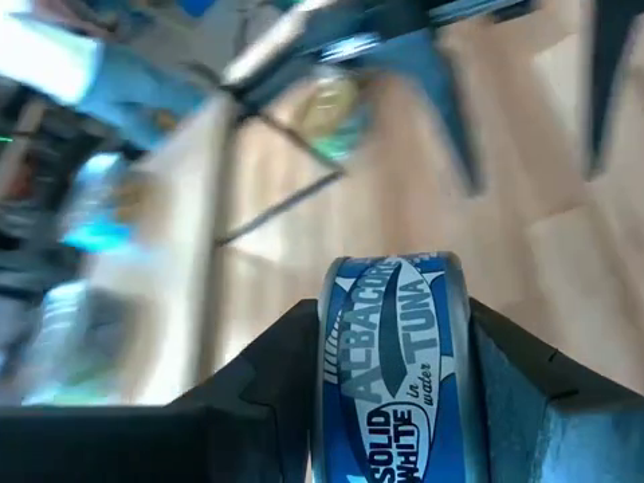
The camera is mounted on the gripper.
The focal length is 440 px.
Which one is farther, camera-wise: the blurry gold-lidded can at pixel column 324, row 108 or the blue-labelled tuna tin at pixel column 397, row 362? The blurry gold-lidded can.
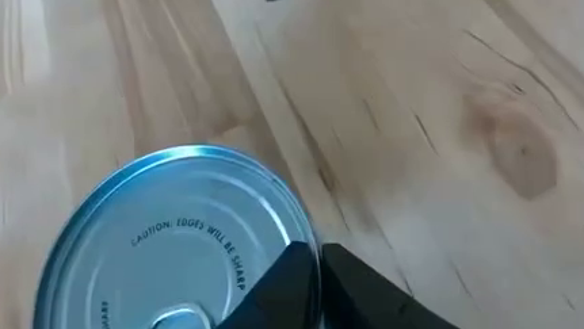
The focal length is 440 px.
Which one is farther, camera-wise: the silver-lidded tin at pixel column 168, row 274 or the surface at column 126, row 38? The surface at column 126, row 38.
